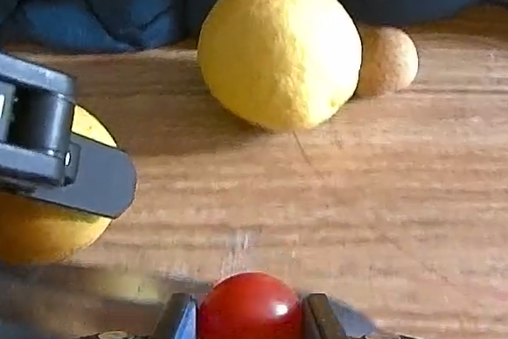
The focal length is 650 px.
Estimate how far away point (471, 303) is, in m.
0.197
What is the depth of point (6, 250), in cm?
16.6
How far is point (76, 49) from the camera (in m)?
0.287
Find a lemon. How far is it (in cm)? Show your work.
Pixel: (277, 46)
Endpoints: (203, 22), (356, 83)
Size in the image = √((356 - 203)² + (83 - 22)²) = 165 px
Real size ≈ 5.9 cm
Depth = focal length × real size / size in the image = 650 × 5.9 / 165 = 23.2 cm
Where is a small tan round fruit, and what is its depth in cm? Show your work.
Pixel: (389, 54)
Endpoints: (385, 94), (390, 27)
Size in the image = √((390 - 385)² + (94 - 27)²) = 67 px
Real size ≈ 2.6 cm
Depth = focal length × real size / size in the image = 650 × 2.6 / 67 = 25.2 cm
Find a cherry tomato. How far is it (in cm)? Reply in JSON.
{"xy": [248, 315], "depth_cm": 13.1}
